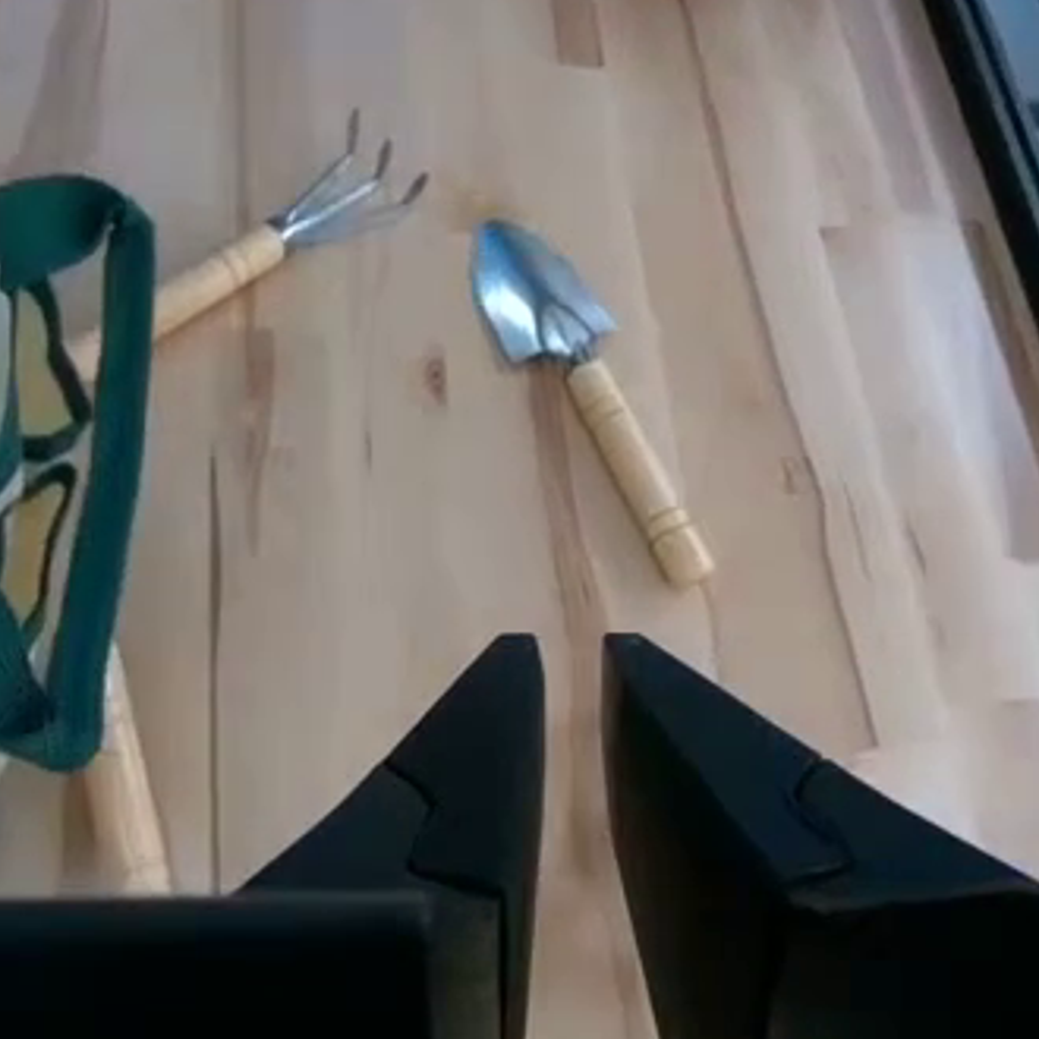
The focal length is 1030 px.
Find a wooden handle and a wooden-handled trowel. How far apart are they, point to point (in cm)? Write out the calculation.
Wooden handle: at (647, 489), depth ≈ 37.9 cm
Wooden-handled trowel: at (549, 319), depth ≈ 40.8 cm
Difference in the image plane ≈ 7.6 cm
Depth difference = 40.8 − 37.9 = 2.9 cm
Distance = √(difference in the image plane² + depth difference²) = √(7.6² + 2.9²) = 8.1 cm
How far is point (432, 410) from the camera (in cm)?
38.9
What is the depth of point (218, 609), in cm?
34.4
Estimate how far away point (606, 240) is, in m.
0.436
